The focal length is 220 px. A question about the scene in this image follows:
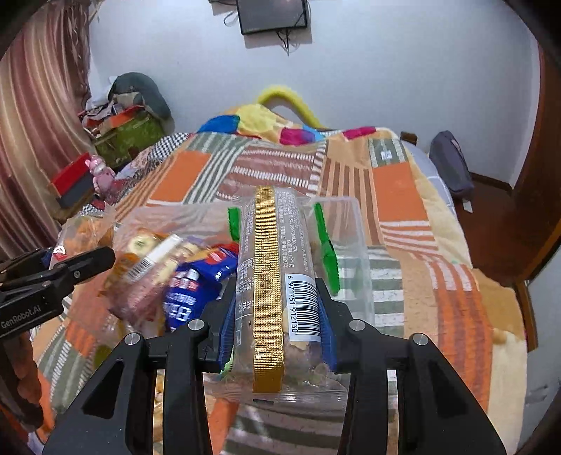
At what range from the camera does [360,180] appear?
17.41 inches

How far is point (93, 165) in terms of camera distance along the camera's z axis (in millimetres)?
726

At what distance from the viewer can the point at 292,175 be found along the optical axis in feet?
1.456

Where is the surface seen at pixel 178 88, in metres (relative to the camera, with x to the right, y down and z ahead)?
(-0.702, -1.059, 1.220)

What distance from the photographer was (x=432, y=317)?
142 millimetres

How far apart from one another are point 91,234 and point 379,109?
4.870 ft

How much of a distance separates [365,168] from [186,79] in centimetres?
143.7

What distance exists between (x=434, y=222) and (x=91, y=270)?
1.501ft

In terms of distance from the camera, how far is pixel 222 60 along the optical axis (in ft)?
3.437

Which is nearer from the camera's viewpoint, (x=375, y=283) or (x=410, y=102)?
(x=375, y=283)

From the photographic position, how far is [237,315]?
9.2 cm

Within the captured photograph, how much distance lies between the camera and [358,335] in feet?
0.226

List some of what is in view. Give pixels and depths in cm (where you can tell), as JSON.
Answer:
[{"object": "blurred snack pack", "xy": [147, 270], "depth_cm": 16.8}, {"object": "clear plastic box", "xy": [351, 245]}, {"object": "blue bag", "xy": [196, 290], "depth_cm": 13.4}]

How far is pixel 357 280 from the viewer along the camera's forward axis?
0.128 m

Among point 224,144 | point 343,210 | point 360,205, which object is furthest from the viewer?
point 224,144

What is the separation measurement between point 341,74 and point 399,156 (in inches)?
37.99

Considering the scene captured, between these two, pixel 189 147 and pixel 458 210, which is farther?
pixel 458 210

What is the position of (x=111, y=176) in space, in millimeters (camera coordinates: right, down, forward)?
(-810, -276, 829)
